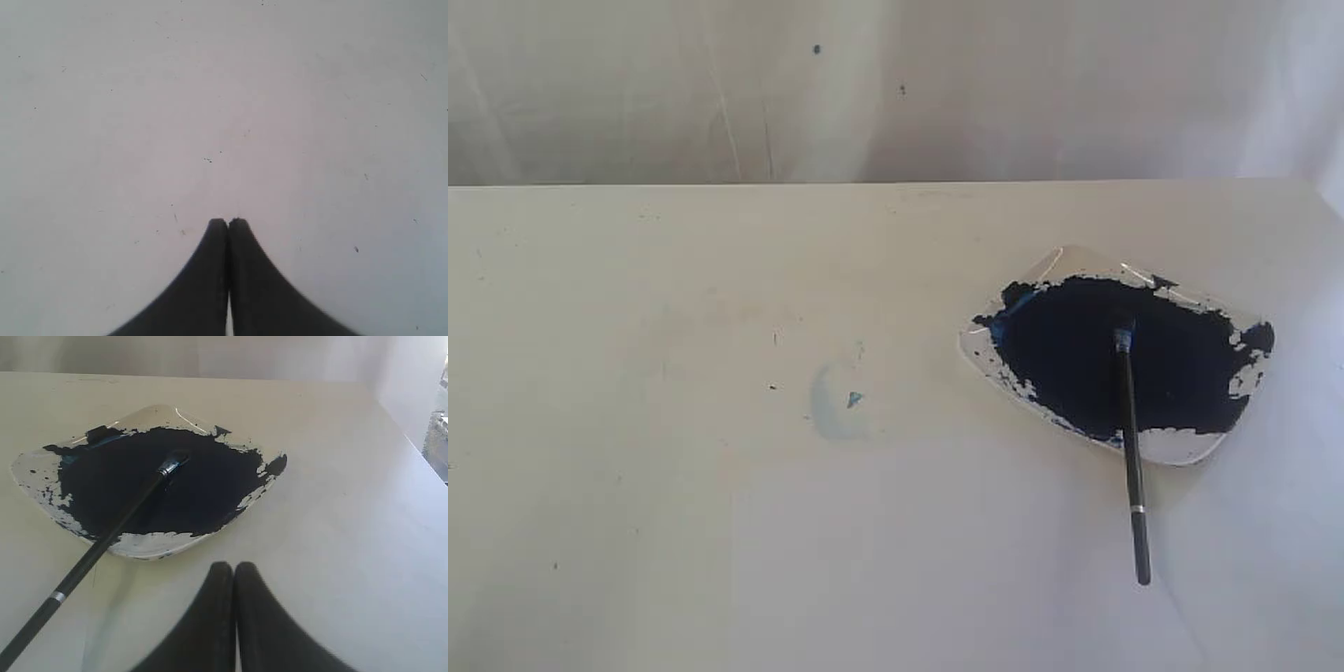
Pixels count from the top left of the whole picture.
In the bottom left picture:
is the spot at pixel [86, 357] further away than 60 cm from cam -> Yes
Check if the spot at pixel [98, 497] is closer to camera than the dish at [157, 545]. -> No
between the spot at pixel [161, 381] and the brush at [94, 557] which is further from camera -> The spot at pixel [161, 381]
Estimate how far from the lens the spot at pixel [3, 359] is. Answer in cm. -> 77.0 cm
Give me the range from the camera to the spot at pixel [312, 519]. Answer in cm. -> 39.8 cm
So how far away from us is the spot at pixel [160, 506] in this picture? Answer in cm. -> 39.8 cm
Checking: how far is the spot at pixel [397, 392] from my camera right now? Answer in cm. -> 81.4 cm
Distance between the dish at [157, 545] and the brush at [94, 557] please
Answer in cm. -> 6.1 cm
